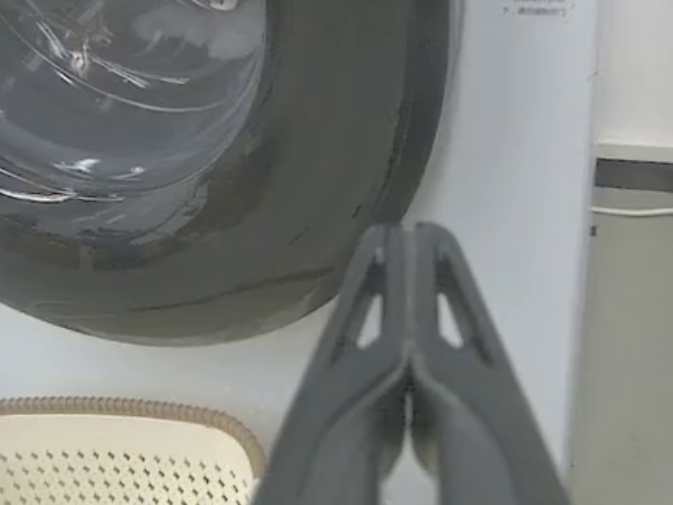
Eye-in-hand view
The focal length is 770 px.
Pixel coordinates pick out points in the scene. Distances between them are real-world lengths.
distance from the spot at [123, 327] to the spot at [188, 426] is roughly 112 mm
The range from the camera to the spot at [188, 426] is 585 mm.
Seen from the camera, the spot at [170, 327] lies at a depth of 494 mm.
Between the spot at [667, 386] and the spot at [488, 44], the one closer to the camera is the spot at [488, 44].
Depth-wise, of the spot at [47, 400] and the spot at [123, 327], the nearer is the spot at [123, 327].
